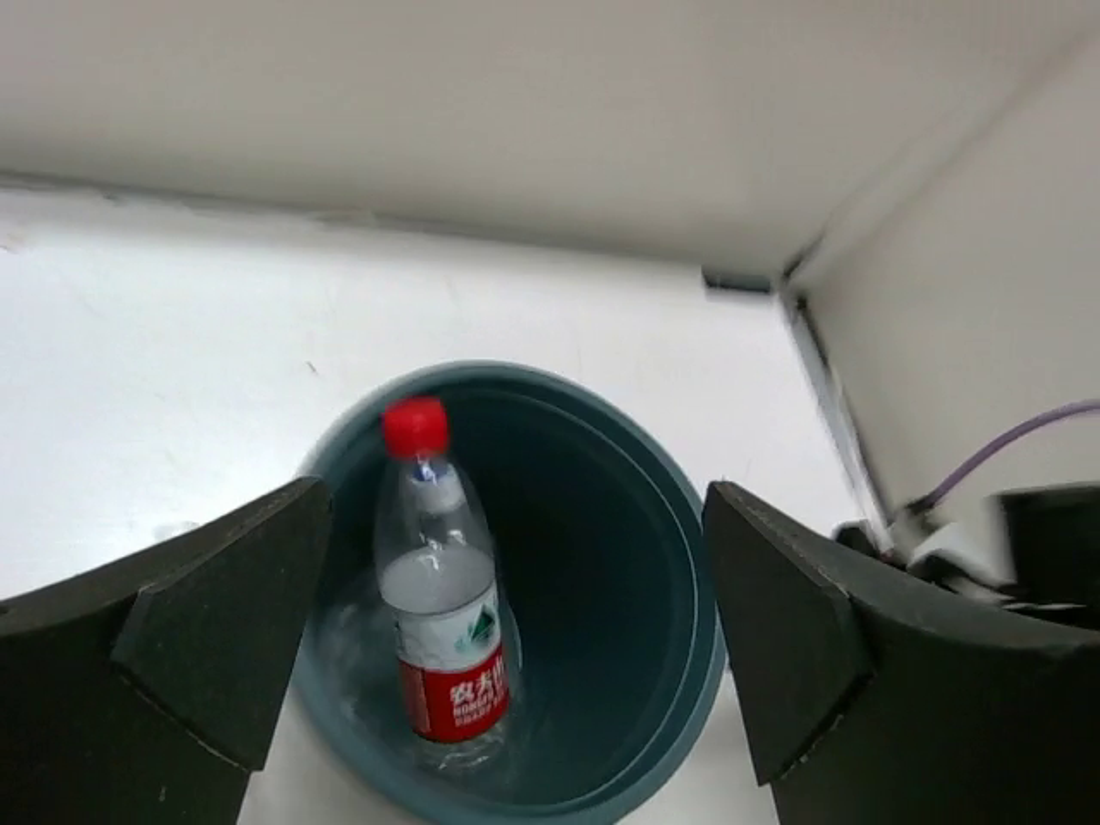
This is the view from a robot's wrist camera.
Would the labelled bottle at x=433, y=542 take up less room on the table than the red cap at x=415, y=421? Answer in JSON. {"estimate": "no"}
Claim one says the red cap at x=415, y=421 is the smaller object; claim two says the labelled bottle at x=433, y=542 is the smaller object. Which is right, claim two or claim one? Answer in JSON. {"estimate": "claim one"}
